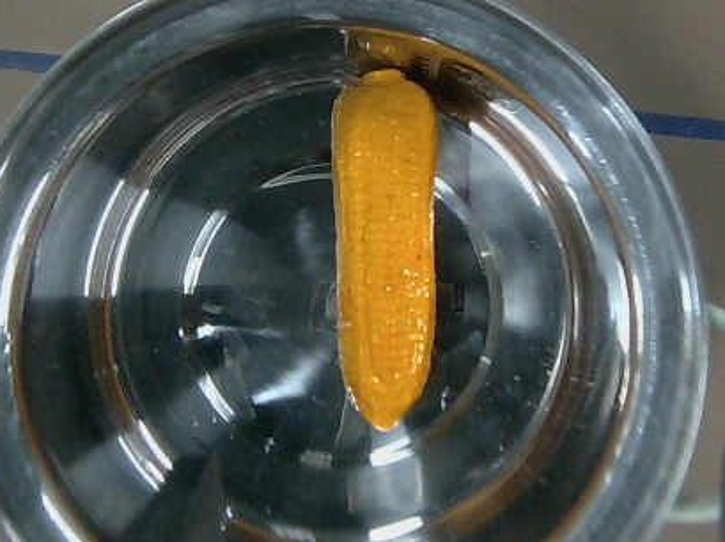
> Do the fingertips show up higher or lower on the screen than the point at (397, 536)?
In the picture, the fingertips appear higher than the point at (397, 536).
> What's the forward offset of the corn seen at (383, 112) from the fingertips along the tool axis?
About 14.1 centimeters.
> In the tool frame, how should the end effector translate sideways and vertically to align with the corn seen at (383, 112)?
Move 2.0 centimeters left and 6.7 centimeters up.
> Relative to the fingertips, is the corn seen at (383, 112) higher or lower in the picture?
In the picture, the corn seen at (383, 112) appears higher than the fingertips.
